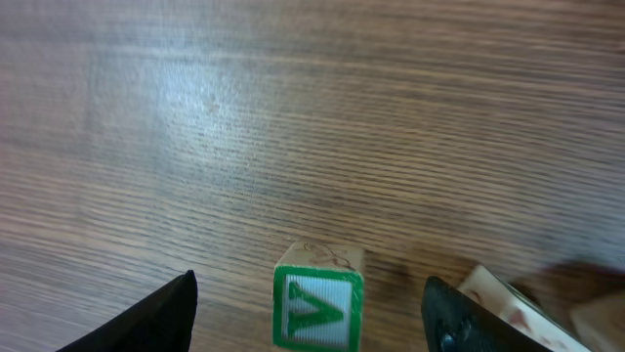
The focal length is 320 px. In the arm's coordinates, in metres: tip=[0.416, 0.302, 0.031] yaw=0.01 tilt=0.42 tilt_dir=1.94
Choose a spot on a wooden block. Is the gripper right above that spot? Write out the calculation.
Wooden block: pixel (317, 274)
Where the gripper would land: (312, 282)
Error right in the image ≈ 0.001 m
Error up in the image ≈ 0.003 m
Image right, in the arm's axes = (cos(yaw), sin(yaw)) = (cos(0.01), sin(0.01)) = (1.000, 0.010)
Image up, in the arm's axes = (-sin(yaw), cos(yaw)) = (-0.010, 1.000)
Move = error right · image right + error up · image up = 0.001 · (1.000, 0.010) + 0.003 · (-0.010, 1.000) = (0.001, 0.003) m
New position = tip + move = (0.416, 0.302) + (0.001, 0.003) = (0.417, 0.305) m
Length of the move = √(0.001² + 0.003²) = 0.003 m
Lined up (within 0.02 m)? 0.003 < 0.02, so yes
